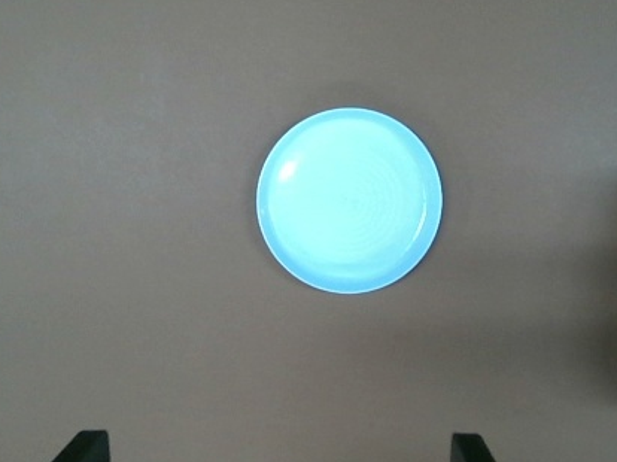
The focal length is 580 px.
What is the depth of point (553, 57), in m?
0.58
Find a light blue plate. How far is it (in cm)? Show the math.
Position in the image: (349, 200)
Opposite edges: (257, 201), (441, 201)
Size in the image = 441 - 257 = 184 px
Physical size ≈ 18.6 cm
Depth = focal length * physical size / size in the image = 580 * 18.6 / 184 = 58.6 cm
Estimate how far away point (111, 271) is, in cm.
61.0
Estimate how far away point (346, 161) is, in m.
0.59
